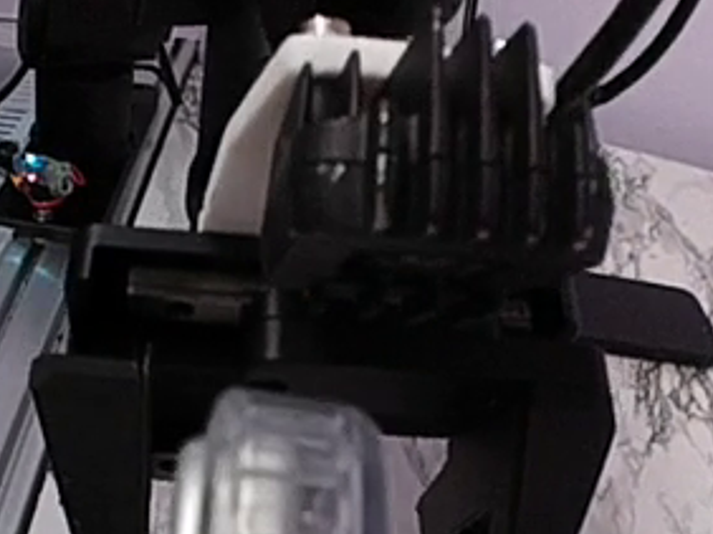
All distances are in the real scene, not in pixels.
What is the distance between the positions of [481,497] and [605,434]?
28 millimetres

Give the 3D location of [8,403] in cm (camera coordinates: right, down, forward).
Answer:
(-15.7, 6.1, 37.0)

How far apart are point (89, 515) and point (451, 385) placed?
0.07m

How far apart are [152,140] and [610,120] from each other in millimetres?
438

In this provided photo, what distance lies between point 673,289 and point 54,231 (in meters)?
0.39

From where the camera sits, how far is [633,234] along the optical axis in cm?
62.0

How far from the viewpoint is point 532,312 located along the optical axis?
0.555 ft

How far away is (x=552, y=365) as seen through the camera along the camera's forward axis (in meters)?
0.16

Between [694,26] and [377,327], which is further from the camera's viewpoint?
[694,26]

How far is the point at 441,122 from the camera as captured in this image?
0.280 ft

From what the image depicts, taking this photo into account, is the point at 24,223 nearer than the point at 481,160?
No

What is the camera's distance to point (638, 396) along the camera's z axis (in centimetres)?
47.2

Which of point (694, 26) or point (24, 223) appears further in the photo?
point (694, 26)

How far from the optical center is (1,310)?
41.7 centimetres

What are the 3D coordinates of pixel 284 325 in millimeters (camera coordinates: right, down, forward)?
(-12, 10, 149)

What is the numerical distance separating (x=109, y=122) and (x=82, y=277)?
0.38 meters

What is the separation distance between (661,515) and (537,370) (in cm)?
28.8

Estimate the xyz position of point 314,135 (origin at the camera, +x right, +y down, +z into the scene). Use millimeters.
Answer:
(-4, -13, 86)

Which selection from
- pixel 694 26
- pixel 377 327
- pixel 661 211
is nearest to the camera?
pixel 377 327

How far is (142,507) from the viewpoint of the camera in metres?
0.14

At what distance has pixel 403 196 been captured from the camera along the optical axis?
86mm

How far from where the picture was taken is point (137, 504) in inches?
5.40

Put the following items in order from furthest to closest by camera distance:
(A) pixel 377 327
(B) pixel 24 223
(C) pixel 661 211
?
1. (C) pixel 661 211
2. (B) pixel 24 223
3. (A) pixel 377 327
